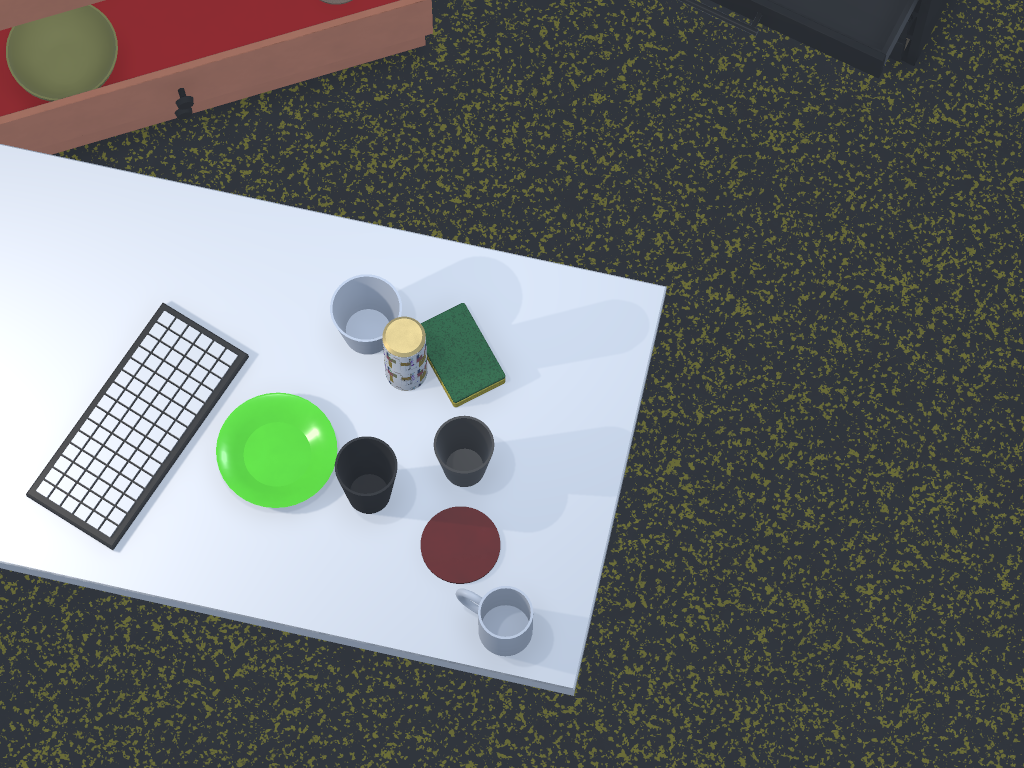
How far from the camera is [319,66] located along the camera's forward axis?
555.3 centimetres

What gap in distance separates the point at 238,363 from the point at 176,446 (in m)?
0.132

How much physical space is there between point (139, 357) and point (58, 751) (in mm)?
991

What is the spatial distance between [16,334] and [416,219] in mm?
1155

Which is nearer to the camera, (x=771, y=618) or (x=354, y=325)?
(x=354, y=325)

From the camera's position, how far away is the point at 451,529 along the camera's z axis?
4523 mm

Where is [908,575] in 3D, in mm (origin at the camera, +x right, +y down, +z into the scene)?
(592, 286, 5459)

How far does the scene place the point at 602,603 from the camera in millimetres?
5443

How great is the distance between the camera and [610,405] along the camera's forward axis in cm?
458.1

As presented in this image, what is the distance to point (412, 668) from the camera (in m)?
5.409

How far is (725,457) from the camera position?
5519 millimetres

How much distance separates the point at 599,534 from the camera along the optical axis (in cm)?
452.6

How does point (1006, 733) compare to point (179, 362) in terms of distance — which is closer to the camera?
point (179, 362)

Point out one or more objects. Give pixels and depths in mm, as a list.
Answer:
- coaster (460, 545): 4516 mm
- can (405, 353): 4461 mm

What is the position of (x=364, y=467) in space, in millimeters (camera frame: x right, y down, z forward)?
(-183, 103, 4526)

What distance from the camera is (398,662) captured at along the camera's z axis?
541.2 centimetres

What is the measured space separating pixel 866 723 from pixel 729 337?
634 mm
